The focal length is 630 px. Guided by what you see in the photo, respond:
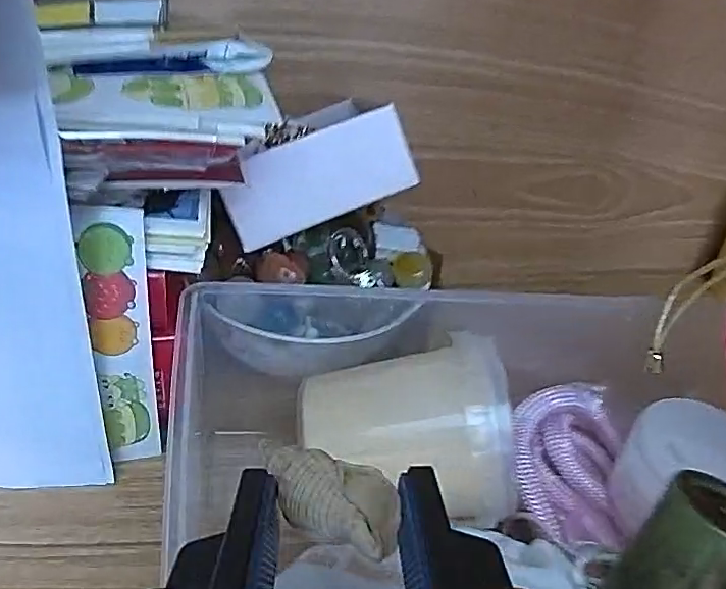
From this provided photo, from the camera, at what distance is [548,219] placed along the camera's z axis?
366mm

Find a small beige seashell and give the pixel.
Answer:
(326, 503)

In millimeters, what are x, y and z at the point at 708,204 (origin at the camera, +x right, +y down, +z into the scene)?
(245, -66, 394)

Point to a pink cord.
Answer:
(567, 465)

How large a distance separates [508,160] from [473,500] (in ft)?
0.68

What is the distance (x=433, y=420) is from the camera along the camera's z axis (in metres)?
0.19

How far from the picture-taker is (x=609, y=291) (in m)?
0.40

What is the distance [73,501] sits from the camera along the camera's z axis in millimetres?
212

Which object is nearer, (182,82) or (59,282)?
(59,282)

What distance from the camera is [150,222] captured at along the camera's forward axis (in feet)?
0.62

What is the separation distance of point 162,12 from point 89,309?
10.6 centimetres

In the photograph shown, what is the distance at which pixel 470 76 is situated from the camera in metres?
0.30

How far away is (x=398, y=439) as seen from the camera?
18.9 cm

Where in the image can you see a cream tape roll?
[404,409]

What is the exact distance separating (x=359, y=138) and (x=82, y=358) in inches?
4.93

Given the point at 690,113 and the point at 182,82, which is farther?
the point at 690,113

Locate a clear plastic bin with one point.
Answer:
(547, 305)

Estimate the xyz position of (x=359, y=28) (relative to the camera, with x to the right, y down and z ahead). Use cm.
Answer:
(-0.1, -12.3, 27.0)

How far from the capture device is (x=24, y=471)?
0.21 m

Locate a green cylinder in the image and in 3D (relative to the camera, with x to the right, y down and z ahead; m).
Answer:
(688,569), at (0.085, 0.069, 0.134)

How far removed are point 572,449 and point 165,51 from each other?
0.701 feet

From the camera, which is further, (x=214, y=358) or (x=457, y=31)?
(x=457, y=31)
